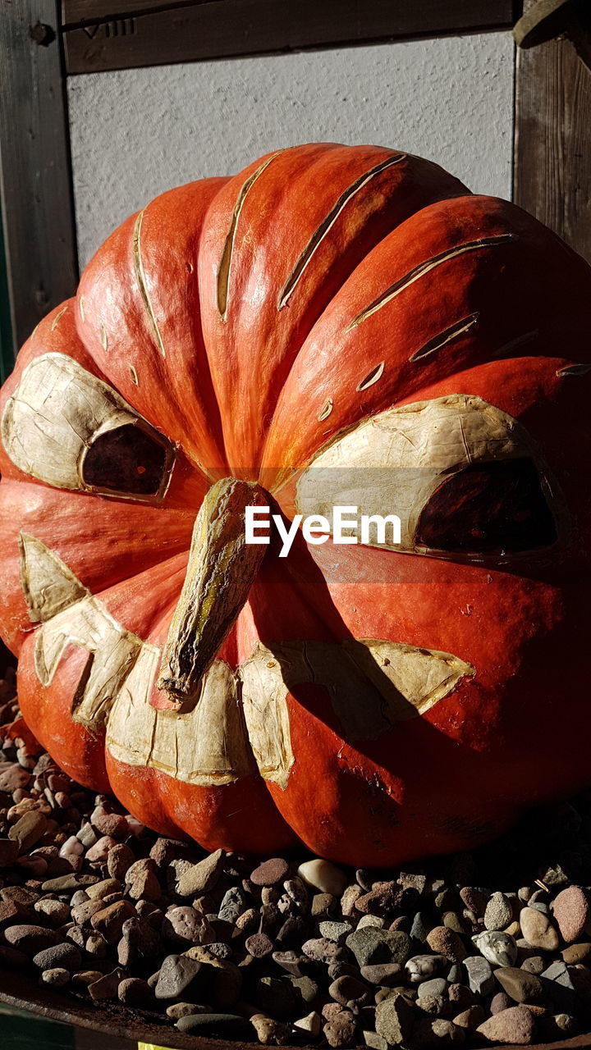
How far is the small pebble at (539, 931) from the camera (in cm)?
49.7
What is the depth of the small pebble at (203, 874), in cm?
55.1
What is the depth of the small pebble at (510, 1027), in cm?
44.6
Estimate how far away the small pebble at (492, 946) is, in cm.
49.2
